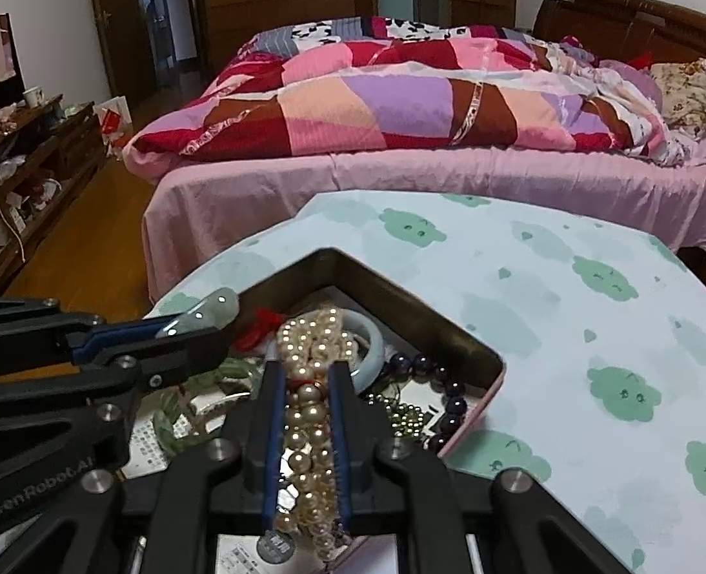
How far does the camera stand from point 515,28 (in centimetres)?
263.8

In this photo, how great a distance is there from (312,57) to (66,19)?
2.275 m

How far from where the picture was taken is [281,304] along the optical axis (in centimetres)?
26.6

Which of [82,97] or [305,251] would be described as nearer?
[305,251]

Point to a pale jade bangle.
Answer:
(375, 352)

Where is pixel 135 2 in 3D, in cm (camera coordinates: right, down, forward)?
(-193.4, -267.9, 256.1)

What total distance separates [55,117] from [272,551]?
2141 mm

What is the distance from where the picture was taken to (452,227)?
358 millimetres

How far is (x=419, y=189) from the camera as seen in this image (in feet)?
2.715

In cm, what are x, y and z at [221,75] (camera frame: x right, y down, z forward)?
(-45.5, -76.2, 121.5)

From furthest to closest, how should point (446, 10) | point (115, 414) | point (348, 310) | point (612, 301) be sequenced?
point (446, 10) > point (612, 301) > point (348, 310) > point (115, 414)

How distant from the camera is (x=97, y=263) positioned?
4.148 ft

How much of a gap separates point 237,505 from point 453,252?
297 mm

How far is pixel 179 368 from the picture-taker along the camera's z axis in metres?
0.127

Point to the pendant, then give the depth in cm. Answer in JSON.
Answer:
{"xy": [201, 320], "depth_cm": 15.2}

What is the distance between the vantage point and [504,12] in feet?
8.567

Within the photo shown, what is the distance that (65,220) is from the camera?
1483 mm

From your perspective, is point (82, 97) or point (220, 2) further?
point (220, 2)

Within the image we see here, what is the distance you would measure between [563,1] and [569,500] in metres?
2.870
